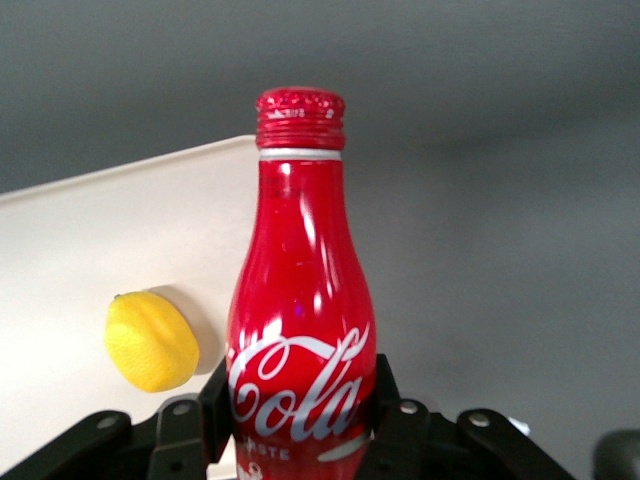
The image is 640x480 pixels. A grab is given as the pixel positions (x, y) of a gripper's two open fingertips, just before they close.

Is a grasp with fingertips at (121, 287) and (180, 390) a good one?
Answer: Yes

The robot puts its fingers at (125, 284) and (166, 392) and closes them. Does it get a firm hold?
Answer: Yes

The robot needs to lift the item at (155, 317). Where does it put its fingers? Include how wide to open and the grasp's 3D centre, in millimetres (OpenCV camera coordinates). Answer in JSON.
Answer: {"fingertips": [[109, 297], [196, 379]], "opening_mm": 90, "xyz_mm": [-130, 74, 290]}

